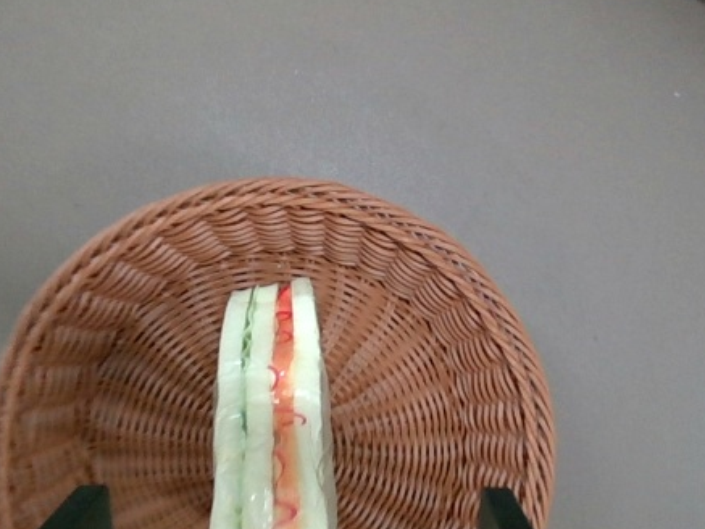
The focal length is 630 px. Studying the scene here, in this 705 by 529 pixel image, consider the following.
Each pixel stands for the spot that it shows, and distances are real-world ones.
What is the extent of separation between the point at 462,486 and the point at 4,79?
1.157 ft

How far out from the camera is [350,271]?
1.182 ft

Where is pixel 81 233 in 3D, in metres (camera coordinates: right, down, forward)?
(-0.157, -0.018, 0.360)

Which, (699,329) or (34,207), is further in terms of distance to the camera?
(699,329)

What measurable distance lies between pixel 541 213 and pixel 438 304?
0.09 m

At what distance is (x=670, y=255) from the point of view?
0.39 metres

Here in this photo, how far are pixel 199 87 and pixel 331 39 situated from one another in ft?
0.27

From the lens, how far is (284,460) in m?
0.26

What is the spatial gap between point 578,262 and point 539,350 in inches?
2.34

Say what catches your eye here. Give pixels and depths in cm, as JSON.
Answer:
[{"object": "basket", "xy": [473, 386], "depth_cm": 35.6}, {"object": "sandwich", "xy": [276, 434], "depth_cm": 26.7}]

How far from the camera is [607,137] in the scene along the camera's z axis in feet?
1.27

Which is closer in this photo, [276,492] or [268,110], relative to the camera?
[276,492]

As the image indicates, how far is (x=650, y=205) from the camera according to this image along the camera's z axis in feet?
1.28

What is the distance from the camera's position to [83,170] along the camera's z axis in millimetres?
361

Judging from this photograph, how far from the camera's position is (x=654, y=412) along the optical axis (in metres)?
0.39

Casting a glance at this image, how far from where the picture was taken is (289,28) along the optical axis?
372 millimetres

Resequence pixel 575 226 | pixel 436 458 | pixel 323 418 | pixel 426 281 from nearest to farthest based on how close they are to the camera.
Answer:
pixel 323 418, pixel 426 281, pixel 436 458, pixel 575 226

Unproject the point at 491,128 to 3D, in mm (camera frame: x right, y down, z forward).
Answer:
(83, -81, 382)
